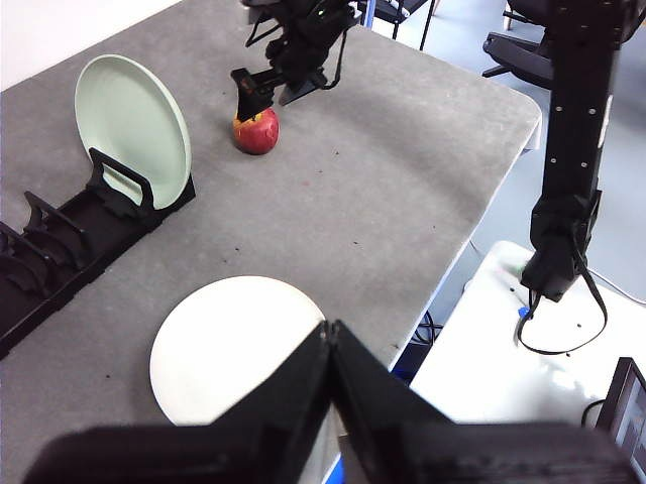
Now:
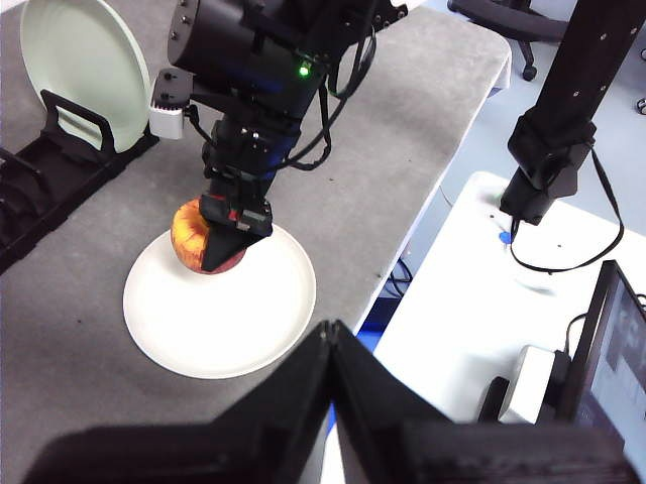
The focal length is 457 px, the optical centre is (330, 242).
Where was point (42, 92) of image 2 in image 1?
[90, 149]
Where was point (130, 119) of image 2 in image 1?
[170, 177]
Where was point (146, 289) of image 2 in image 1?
[172, 348]
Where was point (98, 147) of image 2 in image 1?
[138, 203]
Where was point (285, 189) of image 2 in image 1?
[310, 250]
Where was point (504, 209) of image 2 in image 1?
[525, 283]
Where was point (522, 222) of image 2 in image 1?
[542, 298]
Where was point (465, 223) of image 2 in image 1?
[486, 294]
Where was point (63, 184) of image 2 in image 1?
[103, 236]
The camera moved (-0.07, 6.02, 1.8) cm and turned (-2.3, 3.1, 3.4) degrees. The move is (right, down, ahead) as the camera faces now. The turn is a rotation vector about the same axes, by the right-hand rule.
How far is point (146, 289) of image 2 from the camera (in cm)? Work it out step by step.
Same point in image 1: (172, 348)
Lens distortion: small
With the camera's turn undone = (172, 348) rotated by (2.3, -3.1, -3.4) degrees = (151, 341)
Shift in y = 341 - 289 = 52 px
Pixels from centre = 341 - 242 = 99 px
Depth = (focal length · move down - pixels from centre · move ahead) / shift = (457 · 6.02 - 99 · 1.8) / 52 = (2751.14 - 178.2) / 52 = 2572.94 / 52 = 49.5 cm
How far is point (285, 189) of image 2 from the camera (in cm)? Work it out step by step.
Same point in image 1: (310, 250)
Lens distortion: small
With the camera's turn undone = (310, 250) rotated by (2.3, -3.1, -3.4) degrees = (285, 234)
Shift in y = 234 - 189 = 45 px
Pixels from centre = 234 - 242 = -8 px
Depth = (focal length · move down - pixels from centre · move ahead) / shift = (457 · 6.02 - (-8) · 1.8) / 45 = (2751.14 - (-14.4)) / 45 = 2765.54 / 45 = 61.5 cm
